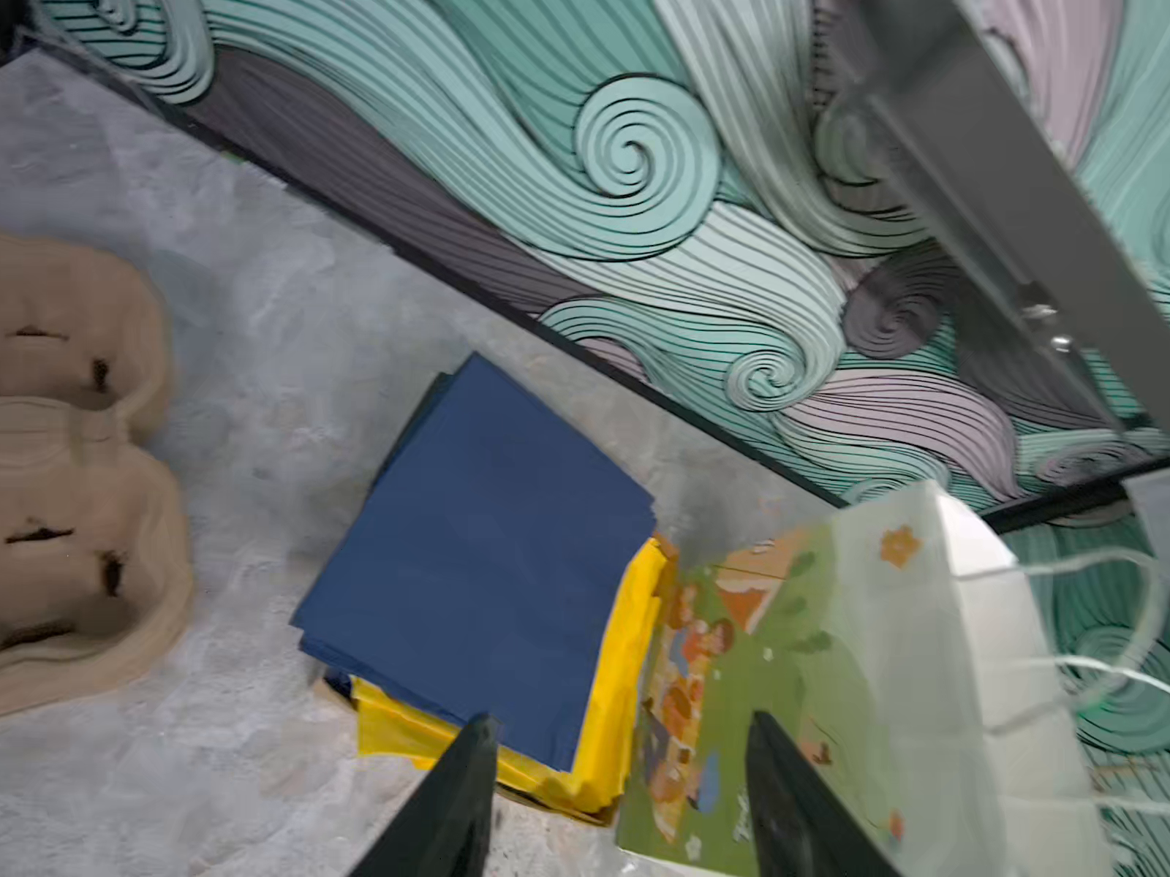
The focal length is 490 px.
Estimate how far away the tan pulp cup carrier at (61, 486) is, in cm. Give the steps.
Real size: about 22.2 cm
Edges: (61, 243), (61, 699)
Size in pixels = 699 - 243 = 456 px
Distance from the camera = focal length * real size / size in pixels = 490 * 22.2 / 456 = 23.9 cm
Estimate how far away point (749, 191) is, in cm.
44.4
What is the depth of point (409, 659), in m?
0.29
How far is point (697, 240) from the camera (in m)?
0.49
